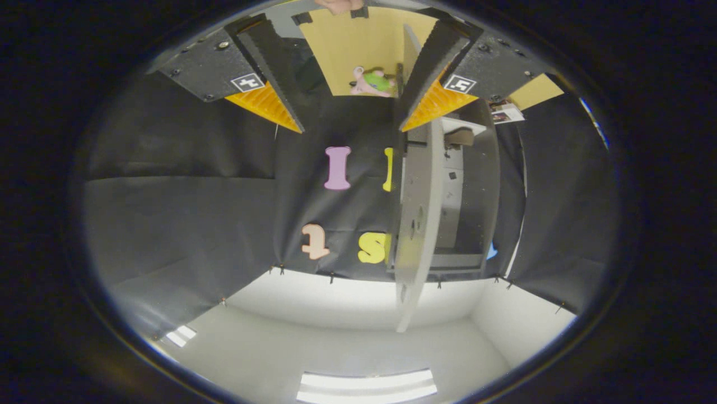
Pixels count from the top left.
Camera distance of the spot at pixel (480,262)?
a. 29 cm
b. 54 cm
b
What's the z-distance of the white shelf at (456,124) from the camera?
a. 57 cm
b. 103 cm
a
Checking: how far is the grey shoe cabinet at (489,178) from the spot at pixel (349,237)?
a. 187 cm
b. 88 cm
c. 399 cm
b
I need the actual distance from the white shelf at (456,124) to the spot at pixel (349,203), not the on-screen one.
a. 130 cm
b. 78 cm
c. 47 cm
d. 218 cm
b
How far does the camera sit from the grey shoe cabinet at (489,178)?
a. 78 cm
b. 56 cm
b
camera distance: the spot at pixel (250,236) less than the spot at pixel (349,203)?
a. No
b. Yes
b
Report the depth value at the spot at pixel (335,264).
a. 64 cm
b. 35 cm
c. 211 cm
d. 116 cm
d
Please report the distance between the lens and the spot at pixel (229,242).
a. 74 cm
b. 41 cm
a
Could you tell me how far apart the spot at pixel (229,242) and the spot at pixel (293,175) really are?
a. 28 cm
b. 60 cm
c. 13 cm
b
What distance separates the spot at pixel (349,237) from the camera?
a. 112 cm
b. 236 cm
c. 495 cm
a
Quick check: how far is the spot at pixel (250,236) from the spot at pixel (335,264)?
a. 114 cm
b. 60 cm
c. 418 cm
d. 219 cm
b
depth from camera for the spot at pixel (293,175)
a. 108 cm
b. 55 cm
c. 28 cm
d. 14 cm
a
